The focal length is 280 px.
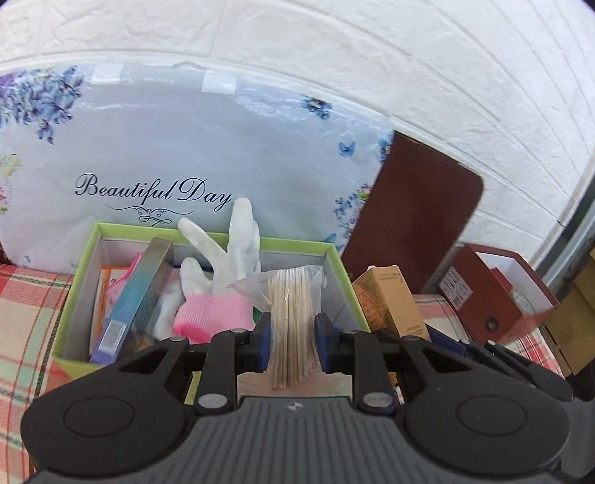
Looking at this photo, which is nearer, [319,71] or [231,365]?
[231,365]

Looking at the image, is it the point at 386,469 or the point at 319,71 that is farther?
the point at 319,71

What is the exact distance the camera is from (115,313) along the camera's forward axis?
187 millimetres

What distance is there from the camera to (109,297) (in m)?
0.234

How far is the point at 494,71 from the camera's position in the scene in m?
0.258

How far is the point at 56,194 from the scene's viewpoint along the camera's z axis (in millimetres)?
214

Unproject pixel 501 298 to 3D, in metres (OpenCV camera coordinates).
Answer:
(0.334, 0.089, 0.363)

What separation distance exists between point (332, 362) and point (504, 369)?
0.431 feet

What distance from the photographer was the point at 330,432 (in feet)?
0.156

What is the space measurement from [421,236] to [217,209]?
28.8cm

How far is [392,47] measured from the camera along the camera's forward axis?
232mm

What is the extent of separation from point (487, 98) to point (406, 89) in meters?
0.143

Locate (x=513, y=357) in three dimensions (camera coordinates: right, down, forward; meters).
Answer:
(0.154, 0.080, 0.142)

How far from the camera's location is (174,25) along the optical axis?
0.177 m

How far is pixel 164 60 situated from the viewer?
0.194m

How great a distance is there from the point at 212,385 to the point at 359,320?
22.2cm

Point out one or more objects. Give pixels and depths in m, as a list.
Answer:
- green box (339, 267): 0.319 m

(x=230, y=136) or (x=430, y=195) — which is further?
(x=430, y=195)
